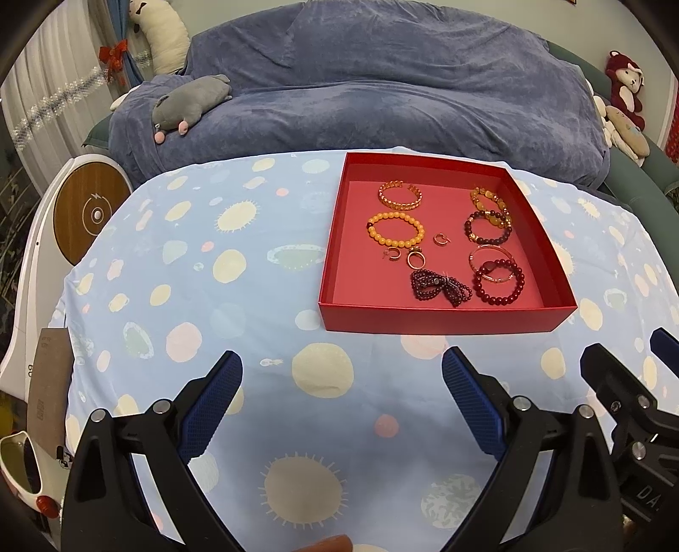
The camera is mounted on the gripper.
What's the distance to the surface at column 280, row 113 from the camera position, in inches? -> 30.3in
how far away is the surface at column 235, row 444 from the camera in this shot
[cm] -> 17.2cm
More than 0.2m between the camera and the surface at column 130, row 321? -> yep
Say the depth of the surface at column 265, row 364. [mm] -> 216mm
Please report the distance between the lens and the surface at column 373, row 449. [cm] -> 16.7cm
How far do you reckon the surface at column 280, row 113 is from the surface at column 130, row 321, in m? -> 0.814m
